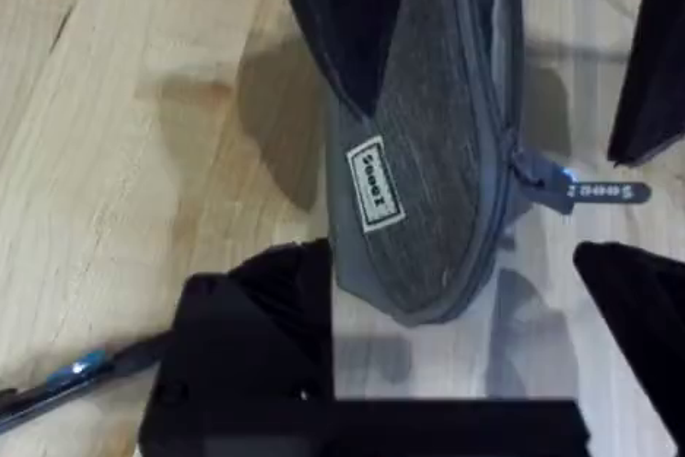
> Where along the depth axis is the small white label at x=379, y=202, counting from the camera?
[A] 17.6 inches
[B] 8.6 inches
[B]
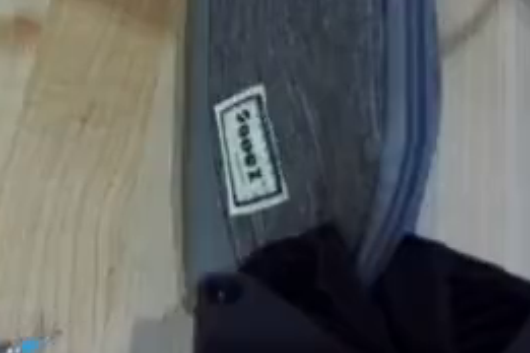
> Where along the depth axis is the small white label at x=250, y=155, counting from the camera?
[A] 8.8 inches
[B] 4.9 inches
[A]
